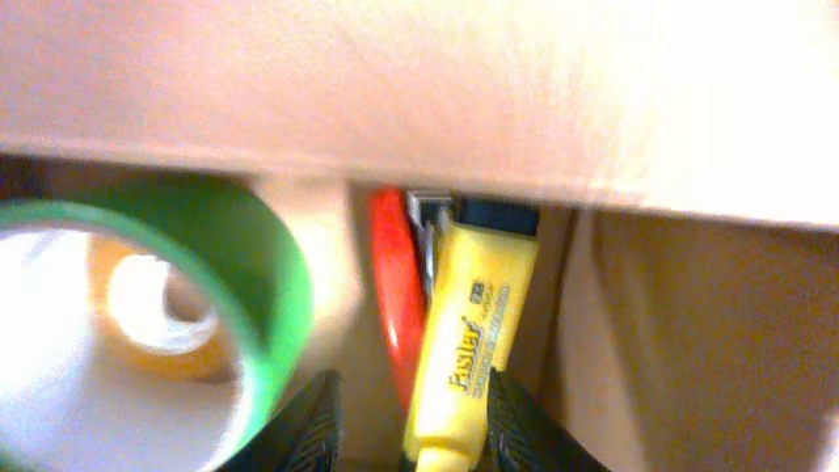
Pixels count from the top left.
**If someone slid the green-rimmed tape roll farther out on the gripper's same side, would it move left or right as seen by the camera?**
left

**Seen from the wrist camera, if the arm fetches the green-rimmed tape roll and brings it back to the gripper's starting point, is the trip back a move to the left?**
no

